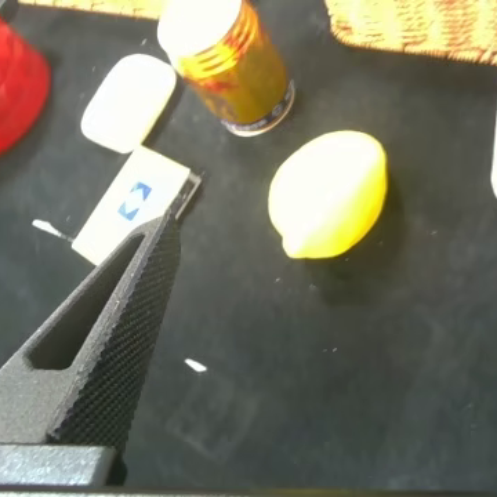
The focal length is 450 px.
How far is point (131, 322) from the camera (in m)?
0.094
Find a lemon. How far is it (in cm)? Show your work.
Location: (327, 193)
Edges: (328, 133), (328, 257)
Size in the image = 257 − 133 = 124 px
Physical size ≈ 7.7 cm
Distance = focal length × physical size / size in the image = 450 × 7.7 / 124 = 27.9 cm
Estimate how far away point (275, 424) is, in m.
0.278
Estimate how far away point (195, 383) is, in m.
0.304
